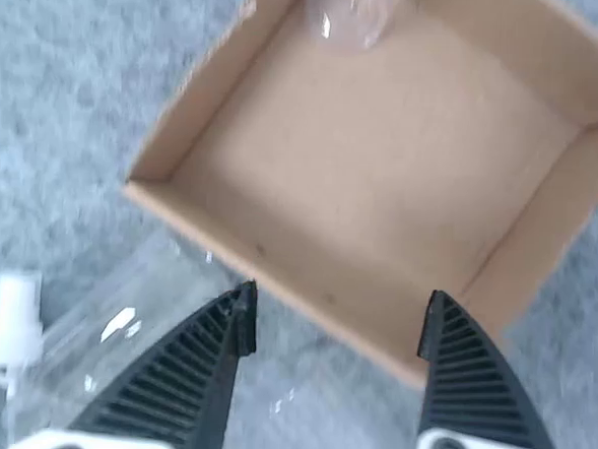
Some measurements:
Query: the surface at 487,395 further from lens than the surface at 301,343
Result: Nope.
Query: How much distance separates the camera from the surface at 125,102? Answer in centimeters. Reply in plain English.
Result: The depth of the surface at 125,102 is 21.9 centimetres.
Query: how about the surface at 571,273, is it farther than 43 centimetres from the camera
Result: Nope.
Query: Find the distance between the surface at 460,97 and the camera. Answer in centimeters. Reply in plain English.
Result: The surface at 460,97 is at a depth of 22.5 centimetres.
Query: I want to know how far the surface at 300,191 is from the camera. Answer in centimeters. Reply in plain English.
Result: From the viewpoint of this photo, the surface at 300,191 is 22.2 centimetres away.
